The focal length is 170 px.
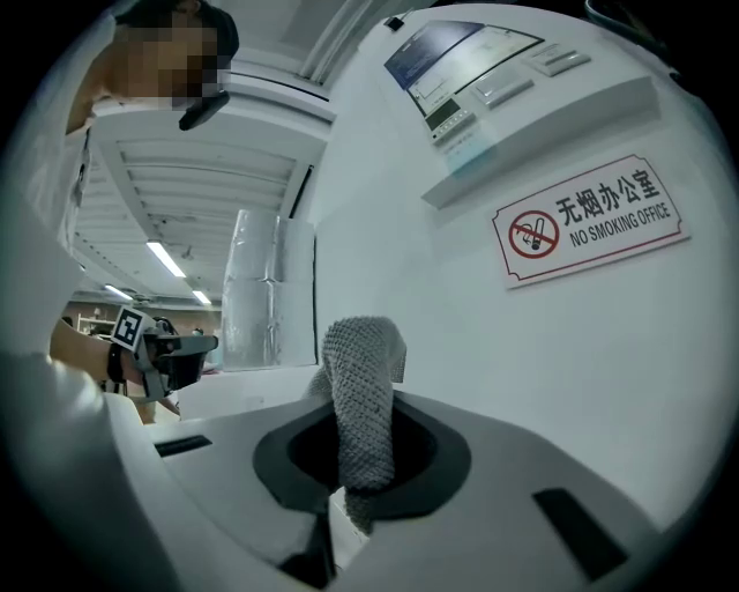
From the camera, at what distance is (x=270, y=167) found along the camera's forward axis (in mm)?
1279

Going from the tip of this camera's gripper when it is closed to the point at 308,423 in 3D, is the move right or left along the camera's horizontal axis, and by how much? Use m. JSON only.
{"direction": "left", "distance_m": 0.018}

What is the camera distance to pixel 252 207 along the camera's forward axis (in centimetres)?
168.2

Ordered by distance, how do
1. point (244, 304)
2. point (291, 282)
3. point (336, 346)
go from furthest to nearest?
1. point (291, 282)
2. point (244, 304)
3. point (336, 346)

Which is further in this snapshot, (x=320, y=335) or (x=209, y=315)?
(x=209, y=315)

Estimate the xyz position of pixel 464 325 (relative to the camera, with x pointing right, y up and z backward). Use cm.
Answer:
(14.0, -3.9, -23.8)

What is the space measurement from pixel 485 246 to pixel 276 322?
0.699m

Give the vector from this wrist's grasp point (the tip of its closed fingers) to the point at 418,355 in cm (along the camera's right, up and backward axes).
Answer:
(9.4, -4.9, -19.4)

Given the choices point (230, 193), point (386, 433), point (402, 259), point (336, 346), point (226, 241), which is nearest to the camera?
point (386, 433)

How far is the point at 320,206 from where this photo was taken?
2.828 feet

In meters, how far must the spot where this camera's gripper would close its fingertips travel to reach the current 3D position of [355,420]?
0.043

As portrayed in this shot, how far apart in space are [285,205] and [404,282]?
6.305 feet

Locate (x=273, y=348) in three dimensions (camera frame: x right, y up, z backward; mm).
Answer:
(-374, -190, -603)

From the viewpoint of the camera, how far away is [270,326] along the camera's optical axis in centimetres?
61.7

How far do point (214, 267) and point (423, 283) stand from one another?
3911 millimetres

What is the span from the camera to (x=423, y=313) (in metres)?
0.302

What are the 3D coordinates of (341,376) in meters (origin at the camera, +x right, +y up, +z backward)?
(-0.014, -0.037, -0.079)

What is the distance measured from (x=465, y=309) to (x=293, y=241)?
76.6cm

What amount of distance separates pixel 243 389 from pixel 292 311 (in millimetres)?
344

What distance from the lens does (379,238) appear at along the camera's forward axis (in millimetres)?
423

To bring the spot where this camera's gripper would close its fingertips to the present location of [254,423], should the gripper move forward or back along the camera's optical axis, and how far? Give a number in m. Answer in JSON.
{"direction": "back", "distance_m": 0.055}

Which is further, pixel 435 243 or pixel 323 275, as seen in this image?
pixel 323 275

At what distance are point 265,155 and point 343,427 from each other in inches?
77.15

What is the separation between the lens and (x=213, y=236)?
1.904 metres

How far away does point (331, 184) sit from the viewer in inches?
30.12

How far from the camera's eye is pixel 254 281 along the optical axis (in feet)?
2.010
